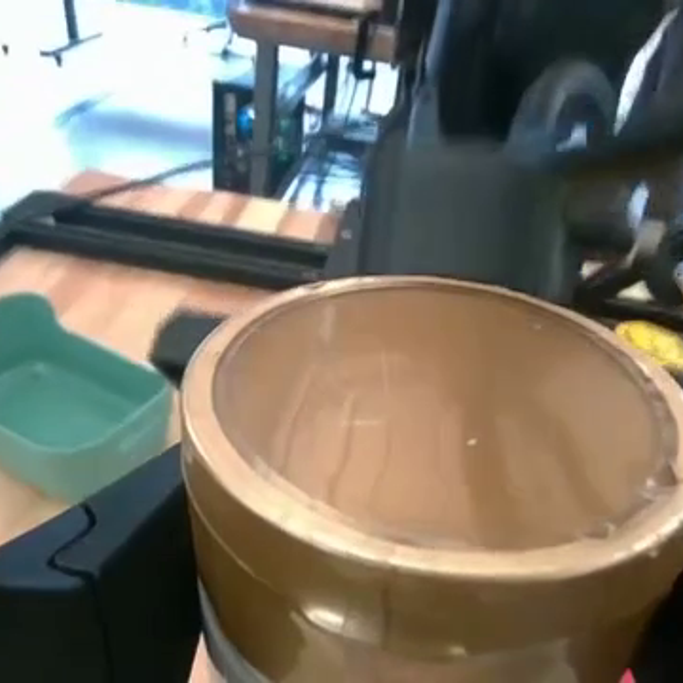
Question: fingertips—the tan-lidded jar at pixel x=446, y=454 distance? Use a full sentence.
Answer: The gap from the gripper tips to the tan-lidded jar at pixel x=446, y=454 is around 0.015 m.

